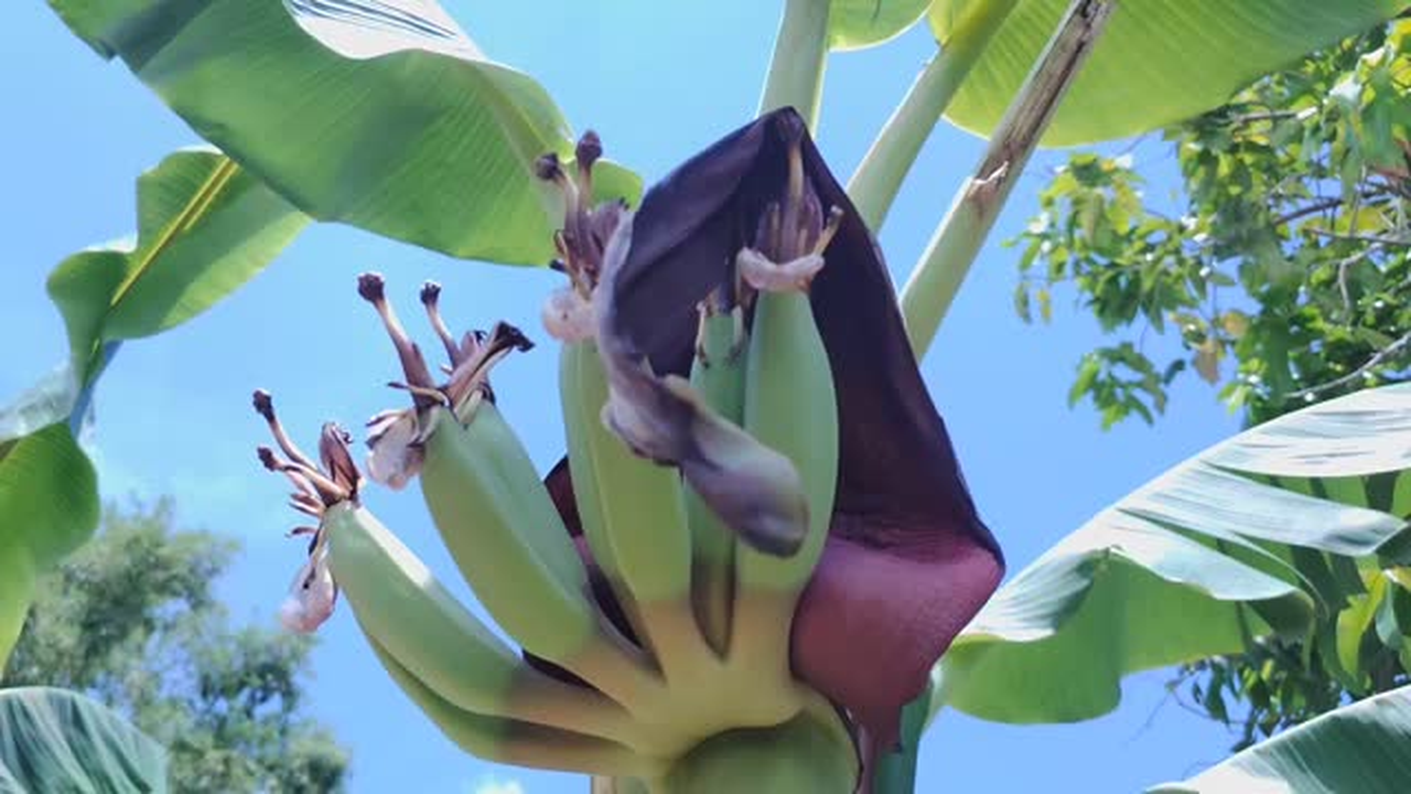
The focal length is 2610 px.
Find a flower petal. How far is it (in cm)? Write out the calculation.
Pixel: (880, 422)
Edge pixels: (708, 148), (924, 682)
Apparent span = sqrt((924 - 708)^2 + (682 - 148)^2) = 576 px
Real span ≈ 15.0 cm
Depth = focal length * real span / apparent span = 2610 * 15.0 / 576 = 68.0 cm
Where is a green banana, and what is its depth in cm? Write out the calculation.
Pixel: (785, 402)
Edge pixels: (777, 671), (794, 124)
Apparent span = sqrt((794 - 777)^2 + (671 - 124)^2) = 547 px
Real span ≈ 14.0 cm
Depth = focal length * real span / apparent span = 2610 * 14.0 / 547 = 66.8 cm
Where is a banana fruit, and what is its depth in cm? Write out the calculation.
Pixel: (708, 523)
Edge pixels: (713, 647), (717, 303)
Apparent span = sqrt((717 - 713)^2 + (647 - 303)^2) = 344 px
Real span ≈ 8.9 cm
Depth = focal length * real span / apparent span = 2610 * 8.9 / 344 = 67.5 cm
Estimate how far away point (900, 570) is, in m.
0.665
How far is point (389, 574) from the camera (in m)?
0.698
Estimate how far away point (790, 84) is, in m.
0.838
